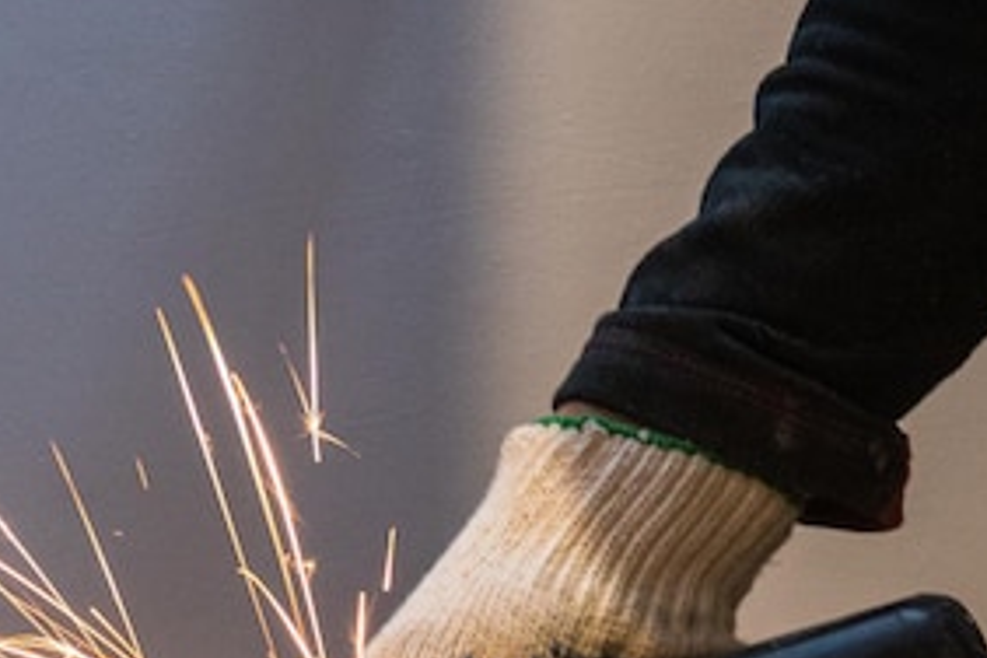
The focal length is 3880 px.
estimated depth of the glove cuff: 107.4 centimeters
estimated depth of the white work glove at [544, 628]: 107.2 centimeters
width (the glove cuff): 7.8 centimeters
